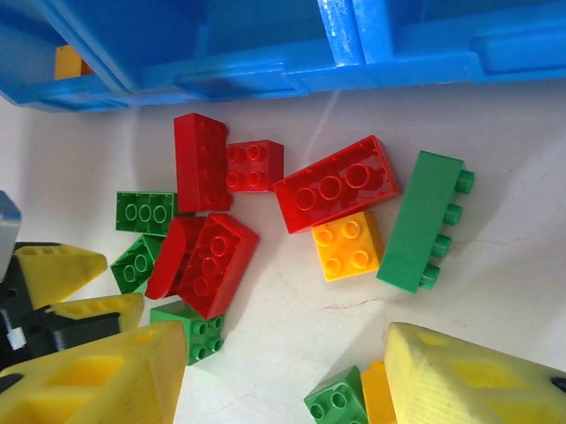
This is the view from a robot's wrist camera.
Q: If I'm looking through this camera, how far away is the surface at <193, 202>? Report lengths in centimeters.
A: Roughly 22.5 centimeters from the viewpoint.
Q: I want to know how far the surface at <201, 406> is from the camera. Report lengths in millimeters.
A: Approximately 262 millimeters.
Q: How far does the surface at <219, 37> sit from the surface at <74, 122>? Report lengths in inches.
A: Roughly 7.5 inches in a straight line.
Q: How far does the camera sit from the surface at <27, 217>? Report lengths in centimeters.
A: That's 39.0 centimeters.
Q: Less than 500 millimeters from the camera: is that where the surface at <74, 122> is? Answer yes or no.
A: Yes
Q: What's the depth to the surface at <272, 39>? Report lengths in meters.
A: It's roughly 0.230 meters from the lens.
